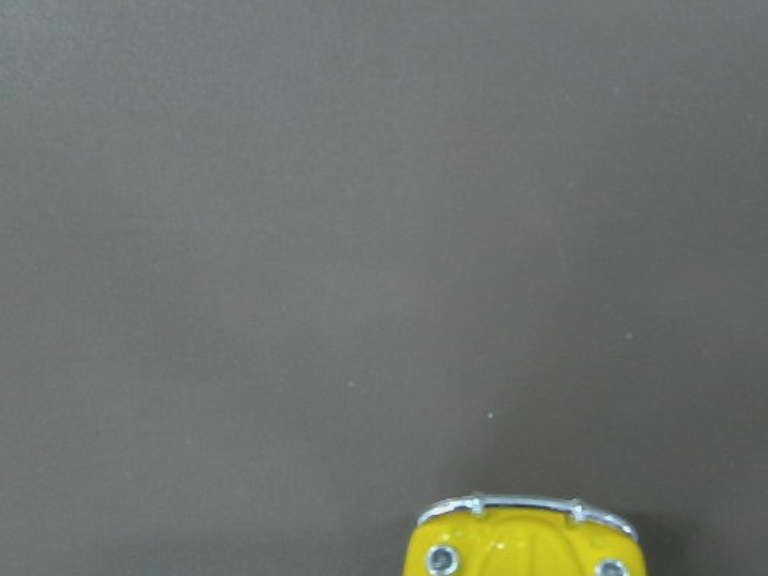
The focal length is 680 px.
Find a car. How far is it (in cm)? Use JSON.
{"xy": [487, 554], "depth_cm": 12.6}
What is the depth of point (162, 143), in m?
0.167
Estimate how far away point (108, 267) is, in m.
0.169
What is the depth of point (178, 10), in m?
0.164
